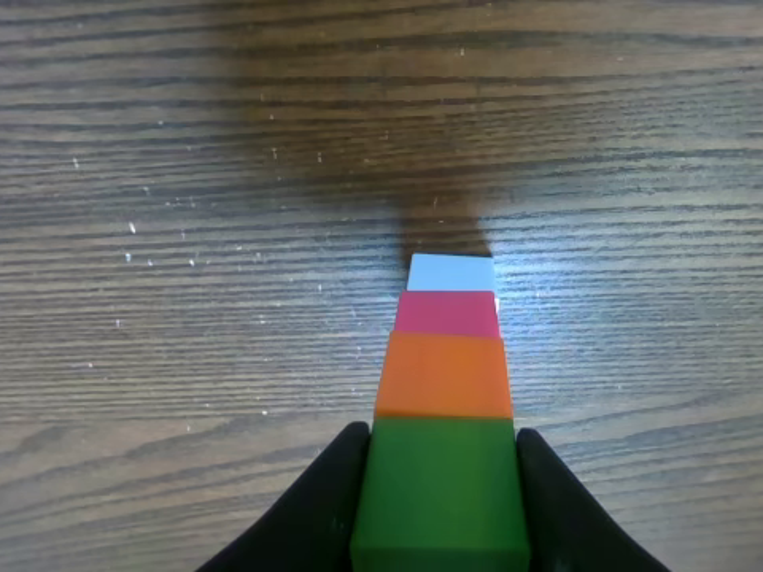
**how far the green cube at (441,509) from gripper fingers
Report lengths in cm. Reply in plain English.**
The separation between the fingertips and the green cube at (441,509) measures 2.4 cm.

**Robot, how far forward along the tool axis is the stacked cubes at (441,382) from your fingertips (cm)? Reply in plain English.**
The fingertips would come level with the stacked cubes at (441,382) after a forward move of 0.8 cm.

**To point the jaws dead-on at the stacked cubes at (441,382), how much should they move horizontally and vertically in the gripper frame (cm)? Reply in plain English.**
For the TCP to aim directly at the stacked cubes at (441,382), the required in-plane correction is 0.0 cm to the right and 1.1 cm up.

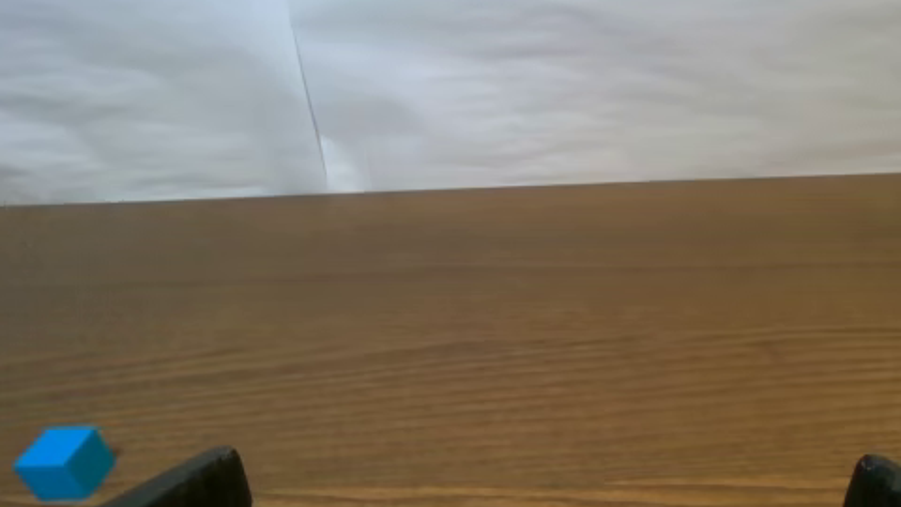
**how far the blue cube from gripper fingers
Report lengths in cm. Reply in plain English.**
The separation between the fingertips and the blue cube measures 32.2 cm.

